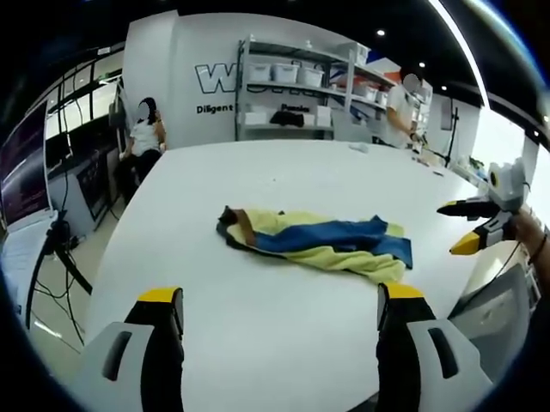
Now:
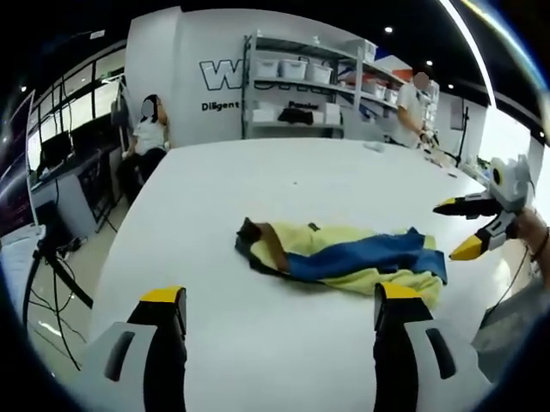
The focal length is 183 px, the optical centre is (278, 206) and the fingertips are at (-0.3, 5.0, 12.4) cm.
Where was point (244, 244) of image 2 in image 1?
[223, 226]
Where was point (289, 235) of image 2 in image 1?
[258, 218]
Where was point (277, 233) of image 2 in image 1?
[248, 217]
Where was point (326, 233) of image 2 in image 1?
[288, 217]
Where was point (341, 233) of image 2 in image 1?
[302, 217]
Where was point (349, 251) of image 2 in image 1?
[307, 231]
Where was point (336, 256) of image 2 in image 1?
[295, 235]
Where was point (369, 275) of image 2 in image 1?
[324, 251]
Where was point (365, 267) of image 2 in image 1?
[320, 244]
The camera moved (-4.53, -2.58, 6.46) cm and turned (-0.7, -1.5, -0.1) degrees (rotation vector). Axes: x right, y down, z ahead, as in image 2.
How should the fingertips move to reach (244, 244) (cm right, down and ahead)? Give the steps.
Match in image 1: (223, 226)
Lens distortion: small
With the camera's turn undone = (223, 226) rotated by (0.7, 1.5, 0.1) degrees = (228, 224)
Parallax in y = 224 - 244 = -20 px
Pixels from centre = 224 - 206 = 18 px
Depth = (focal length * move down - pixels from centre * move ahead) / parallax = (183 * (-2.58) - 18 * 6.46) / (-20) = (-472.14 - 116.28) / (-20) = -588.42 / (-20) = 29.4 cm
Right of the camera ≈ -5.7 cm
Down from the camera ≈ 6.3 cm
From the fingertips = (right, down, depth) - fingertips = (-5.7, 6.3, 29.4) - (-0.3, 5.0, 12.4) = (-5.4, 1.3, 17.0) cm
Between the fingers? no
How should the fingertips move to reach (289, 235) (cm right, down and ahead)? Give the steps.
Match in image 1: (258, 218)
Lens distortion: small
With the camera's turn undone = (258, 218) rotated by (0.7, 1.5, 0.1) degrees = (263, 216)
Parallax in x = 263 - 289 = -26 px
Pixels from centre = 263 - 278 = -15 px
Depth = (focal length * move right - pixels from centre * move ahead) / parallax = (183 * (-4.53) - (-15) * 6.46) / (-26) = (-828.99 - (-96.9)) / (-26) = -732.09 / (-26) = 28.2 cm
Right of the camera ≈ 1.6 cm
Down from the camera ≈ 4.6 cm
From the fingertips = (right, down, depth) - fingertips = (1.6, 4.6, 28.2) - (-0.3, 5.0, 12.4) = (1.9, -0.4, 15.8) cm
Between the fingers? no
